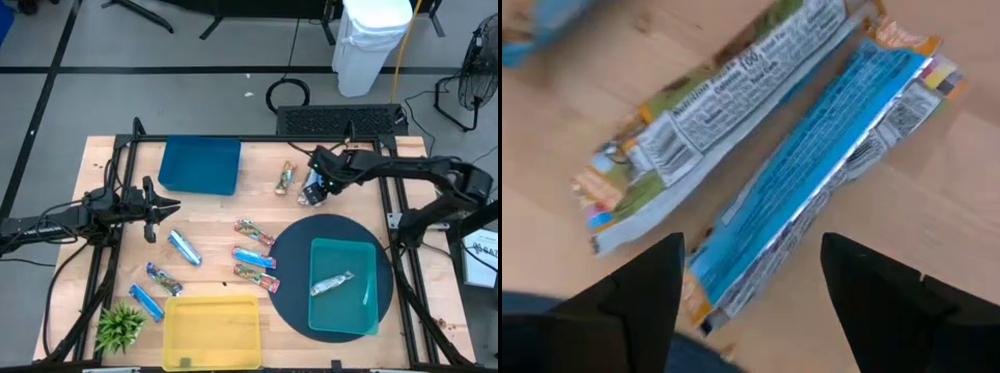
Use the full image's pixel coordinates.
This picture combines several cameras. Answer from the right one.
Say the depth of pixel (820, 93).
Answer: Looks like 0.152 meters.
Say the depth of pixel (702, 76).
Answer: Looks like 0.135 meters.
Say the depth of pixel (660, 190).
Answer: Looks like 0.137 meters.
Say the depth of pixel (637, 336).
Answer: Looks like 0.062 meters.
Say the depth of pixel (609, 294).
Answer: Looks like 0.062 meters.
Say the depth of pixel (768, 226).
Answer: Looks like 0.135 meters.
